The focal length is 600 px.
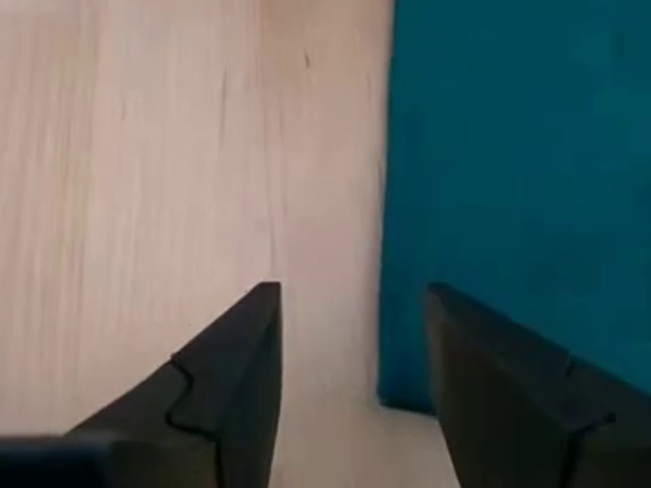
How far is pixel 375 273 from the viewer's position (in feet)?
0.481

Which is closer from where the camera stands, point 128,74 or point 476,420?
point 476,420

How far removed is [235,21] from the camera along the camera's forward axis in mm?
169

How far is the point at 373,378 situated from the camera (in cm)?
13.9

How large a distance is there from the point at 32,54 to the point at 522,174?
0.459ft

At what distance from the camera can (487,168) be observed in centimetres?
15.5

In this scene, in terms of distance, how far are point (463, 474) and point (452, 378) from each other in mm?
14

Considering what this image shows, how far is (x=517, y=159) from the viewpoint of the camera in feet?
0.512

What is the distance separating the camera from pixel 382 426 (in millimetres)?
136

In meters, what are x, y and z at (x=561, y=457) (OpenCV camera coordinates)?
(0.025, 0.022, 0.064)

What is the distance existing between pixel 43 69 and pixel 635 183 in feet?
0.534

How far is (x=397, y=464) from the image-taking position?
133 mm

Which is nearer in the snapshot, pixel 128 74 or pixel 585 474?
pixel 585 474

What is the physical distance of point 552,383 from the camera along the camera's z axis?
71 millimetres

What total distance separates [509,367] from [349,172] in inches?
3.47

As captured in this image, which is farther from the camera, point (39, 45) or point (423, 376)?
point (39, 45)

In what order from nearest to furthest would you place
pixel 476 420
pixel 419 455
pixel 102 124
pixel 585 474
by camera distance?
pixel 585 474, pixel 476 420, pixel 419 455, pixel 102 124

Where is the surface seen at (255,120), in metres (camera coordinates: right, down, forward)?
(-0.019, -0.033, 0.159)

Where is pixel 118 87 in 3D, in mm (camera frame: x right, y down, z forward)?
(-58, -44, 162)

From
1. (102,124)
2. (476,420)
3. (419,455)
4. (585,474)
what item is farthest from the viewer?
(102,124)

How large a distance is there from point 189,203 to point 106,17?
6.6 centimetres

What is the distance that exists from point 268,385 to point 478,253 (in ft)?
0.264

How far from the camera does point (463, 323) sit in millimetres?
89
